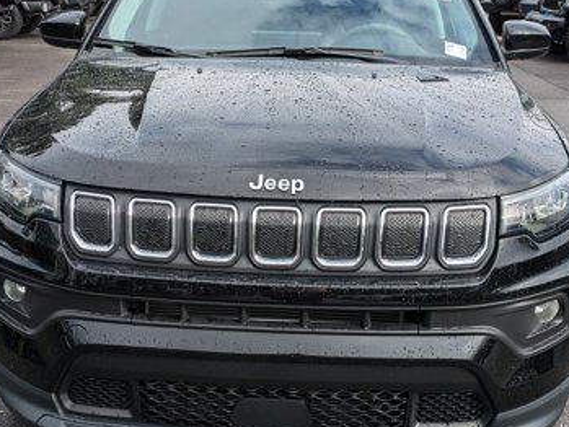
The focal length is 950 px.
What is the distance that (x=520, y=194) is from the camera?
246cm

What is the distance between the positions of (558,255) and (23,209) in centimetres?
141

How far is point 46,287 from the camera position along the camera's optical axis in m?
2.43

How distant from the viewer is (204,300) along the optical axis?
2338mm

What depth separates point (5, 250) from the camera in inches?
99.7

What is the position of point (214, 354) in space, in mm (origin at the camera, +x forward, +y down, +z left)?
(2334, 346, 172)

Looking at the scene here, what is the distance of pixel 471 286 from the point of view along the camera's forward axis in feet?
7.75

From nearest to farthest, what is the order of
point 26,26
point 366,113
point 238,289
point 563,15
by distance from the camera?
point 238,289 < point 366,113 < point 563,15 < point 26,26

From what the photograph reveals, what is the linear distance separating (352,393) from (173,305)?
0.50 m

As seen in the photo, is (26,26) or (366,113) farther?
(26,26)

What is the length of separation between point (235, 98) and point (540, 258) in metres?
1.00

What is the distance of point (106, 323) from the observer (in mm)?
2373

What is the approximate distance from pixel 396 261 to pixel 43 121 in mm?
1149

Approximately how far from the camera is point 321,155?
2455mm

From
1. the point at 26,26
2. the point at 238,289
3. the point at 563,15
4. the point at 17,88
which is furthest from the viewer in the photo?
the point at 26,26

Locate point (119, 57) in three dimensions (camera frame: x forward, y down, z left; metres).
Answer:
(3.45, -0.57, 0.60)

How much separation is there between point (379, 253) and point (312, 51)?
133cm

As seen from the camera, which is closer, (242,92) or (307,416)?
(307,416)

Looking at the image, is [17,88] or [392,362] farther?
[17,88]

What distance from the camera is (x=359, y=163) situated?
242cm

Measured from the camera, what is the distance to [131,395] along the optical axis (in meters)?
2.44

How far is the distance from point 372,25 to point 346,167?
144 cm

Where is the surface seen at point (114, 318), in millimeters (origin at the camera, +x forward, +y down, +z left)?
(2379, 263, 425)
